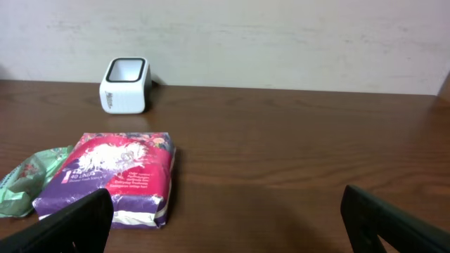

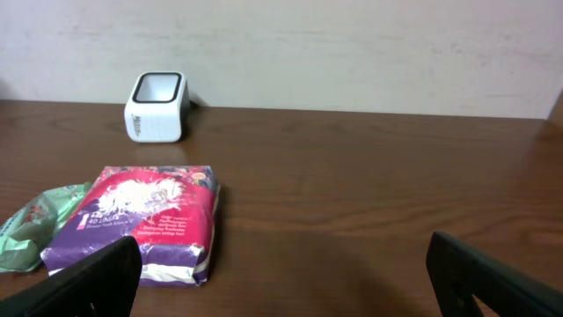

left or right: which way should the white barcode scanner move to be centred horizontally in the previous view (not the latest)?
right
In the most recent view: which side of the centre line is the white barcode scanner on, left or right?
left
